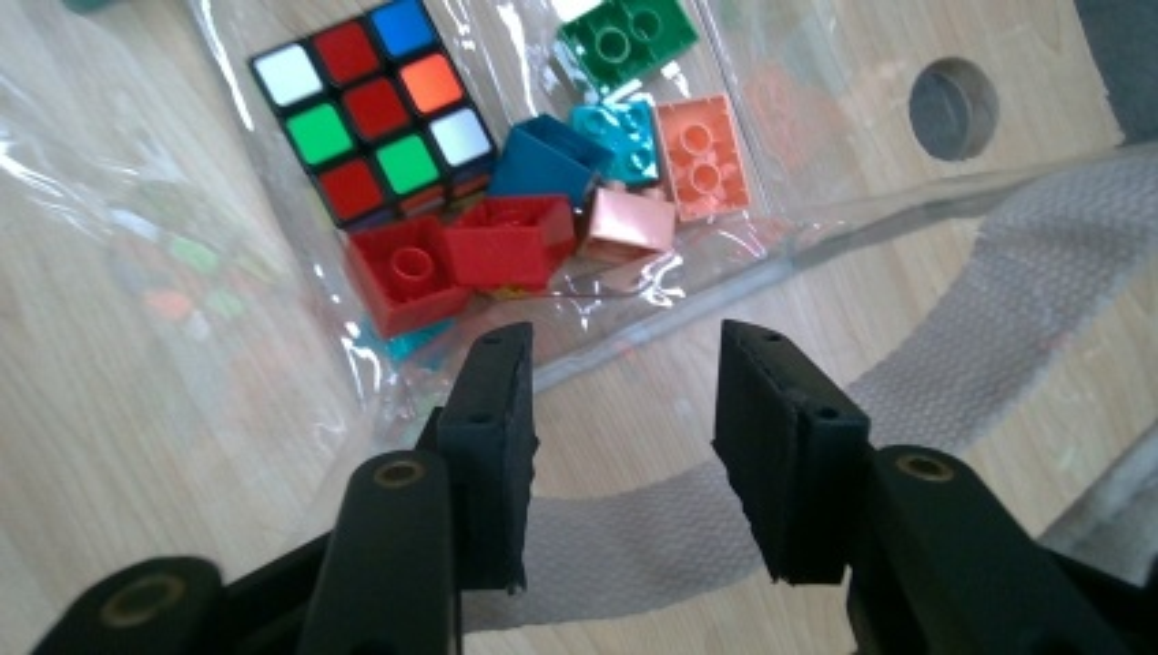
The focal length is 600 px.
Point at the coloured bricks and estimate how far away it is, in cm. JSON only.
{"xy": [643, 146], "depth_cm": 23.1}
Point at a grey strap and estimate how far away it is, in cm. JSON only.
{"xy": [957, 356], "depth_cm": 9.6}
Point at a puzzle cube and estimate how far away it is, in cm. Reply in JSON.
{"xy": [375, 110], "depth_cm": 17.9}
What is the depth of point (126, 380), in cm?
22.0
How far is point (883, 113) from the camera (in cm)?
27.7
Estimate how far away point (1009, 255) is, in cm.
9.4
